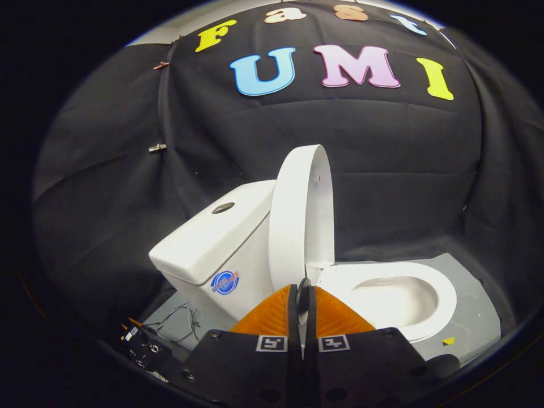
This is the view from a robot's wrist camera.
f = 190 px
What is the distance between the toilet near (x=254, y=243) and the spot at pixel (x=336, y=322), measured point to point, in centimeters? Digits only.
24.4
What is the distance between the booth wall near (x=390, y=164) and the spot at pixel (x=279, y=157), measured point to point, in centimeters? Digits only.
51.0
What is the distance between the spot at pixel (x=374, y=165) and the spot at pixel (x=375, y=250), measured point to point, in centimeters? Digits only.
57.8
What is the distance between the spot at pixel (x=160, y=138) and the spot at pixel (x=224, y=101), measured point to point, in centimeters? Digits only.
45.8
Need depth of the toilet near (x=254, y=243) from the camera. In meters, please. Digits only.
0.314
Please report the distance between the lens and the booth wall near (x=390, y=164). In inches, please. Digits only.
27.5
